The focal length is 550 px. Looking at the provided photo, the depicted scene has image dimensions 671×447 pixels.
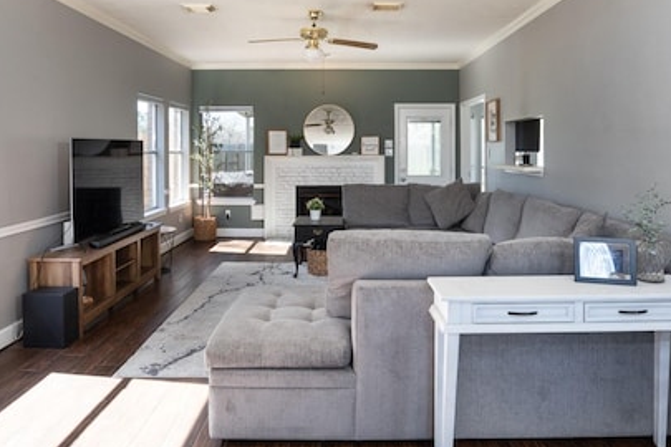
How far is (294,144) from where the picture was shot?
306 inches

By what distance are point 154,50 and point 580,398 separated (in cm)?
565

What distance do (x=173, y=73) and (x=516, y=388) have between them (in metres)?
5.89

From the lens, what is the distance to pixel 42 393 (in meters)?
3.01

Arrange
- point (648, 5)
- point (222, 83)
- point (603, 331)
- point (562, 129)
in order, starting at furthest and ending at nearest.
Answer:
point (222, 83), point (562, 129), point (648, 5), point (603, 331)

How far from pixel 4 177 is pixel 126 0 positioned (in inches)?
70.5

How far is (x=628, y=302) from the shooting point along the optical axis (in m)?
2.13

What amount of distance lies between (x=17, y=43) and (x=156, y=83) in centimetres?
278

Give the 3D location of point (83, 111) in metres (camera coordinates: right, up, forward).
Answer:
(-2.10, 0.94, 4.54)

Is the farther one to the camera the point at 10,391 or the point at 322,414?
the point at 10,391

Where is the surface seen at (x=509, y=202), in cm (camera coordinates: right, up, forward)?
(153, 19, 484)

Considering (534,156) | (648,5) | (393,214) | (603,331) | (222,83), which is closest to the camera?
(603,331)

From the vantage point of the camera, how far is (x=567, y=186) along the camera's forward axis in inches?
164

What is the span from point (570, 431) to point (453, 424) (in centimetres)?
68

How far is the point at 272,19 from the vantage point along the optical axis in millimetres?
5007

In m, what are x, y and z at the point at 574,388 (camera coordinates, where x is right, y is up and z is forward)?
(1.03, -0.71, 2.46)

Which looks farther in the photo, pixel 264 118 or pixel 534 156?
pixel 264 118

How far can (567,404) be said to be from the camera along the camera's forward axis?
2.48 m

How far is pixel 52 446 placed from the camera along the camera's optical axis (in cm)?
250

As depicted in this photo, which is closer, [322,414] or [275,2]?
[322,414]

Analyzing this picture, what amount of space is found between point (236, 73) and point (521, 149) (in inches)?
165

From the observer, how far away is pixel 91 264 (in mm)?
4393

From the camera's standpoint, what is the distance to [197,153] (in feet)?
25.2
